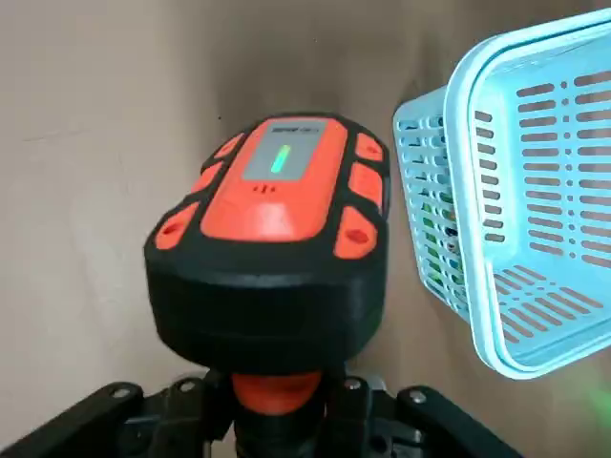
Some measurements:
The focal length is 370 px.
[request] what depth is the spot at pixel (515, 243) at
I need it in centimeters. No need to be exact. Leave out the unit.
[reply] 54
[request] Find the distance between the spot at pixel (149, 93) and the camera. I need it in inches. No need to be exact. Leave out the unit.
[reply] 15
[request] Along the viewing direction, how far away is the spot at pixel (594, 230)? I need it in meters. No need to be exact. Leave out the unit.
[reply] 0.43
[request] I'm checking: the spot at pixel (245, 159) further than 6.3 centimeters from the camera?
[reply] yes
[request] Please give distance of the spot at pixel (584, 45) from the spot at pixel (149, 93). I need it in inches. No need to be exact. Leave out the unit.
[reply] 17
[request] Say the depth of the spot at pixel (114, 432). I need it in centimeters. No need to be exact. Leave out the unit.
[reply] 10
